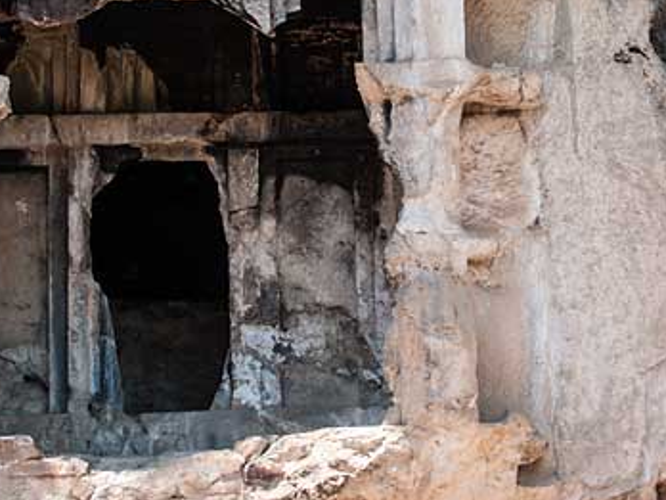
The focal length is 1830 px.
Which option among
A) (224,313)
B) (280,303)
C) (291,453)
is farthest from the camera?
(224,313)

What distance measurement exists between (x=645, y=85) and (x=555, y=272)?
41.8 inches

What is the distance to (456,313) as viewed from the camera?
8.22 meters

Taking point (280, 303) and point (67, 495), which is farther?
point (280, 303)

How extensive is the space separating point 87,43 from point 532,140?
3.06 meters

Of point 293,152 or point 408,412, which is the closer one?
point 408,412

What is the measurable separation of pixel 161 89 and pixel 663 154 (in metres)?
3.19

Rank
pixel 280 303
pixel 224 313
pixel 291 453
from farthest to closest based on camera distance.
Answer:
1. pixel 224 313
2. pixel 280 303
3. pixel 291 453

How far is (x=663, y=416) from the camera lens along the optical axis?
8.48m

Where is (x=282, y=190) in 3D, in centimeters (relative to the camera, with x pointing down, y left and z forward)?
(-34, 29, 1042)

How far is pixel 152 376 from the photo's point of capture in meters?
12.3

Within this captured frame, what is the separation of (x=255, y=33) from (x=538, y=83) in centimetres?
247

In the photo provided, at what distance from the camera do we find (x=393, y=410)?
8205 millimetres

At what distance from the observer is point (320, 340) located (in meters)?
10.2

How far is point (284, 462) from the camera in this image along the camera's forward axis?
7.99 metres

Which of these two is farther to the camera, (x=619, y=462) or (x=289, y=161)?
(x=289, y=161)

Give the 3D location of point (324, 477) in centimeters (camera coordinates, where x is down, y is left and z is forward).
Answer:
(98, 4, 793)

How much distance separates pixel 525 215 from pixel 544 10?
3.47ft

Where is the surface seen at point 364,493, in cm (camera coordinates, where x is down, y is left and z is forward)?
(105, -14, 792)

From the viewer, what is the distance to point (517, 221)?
28.7 ft

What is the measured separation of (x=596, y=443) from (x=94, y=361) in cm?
314

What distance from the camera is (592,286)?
8.66 metres

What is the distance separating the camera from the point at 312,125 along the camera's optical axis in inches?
409
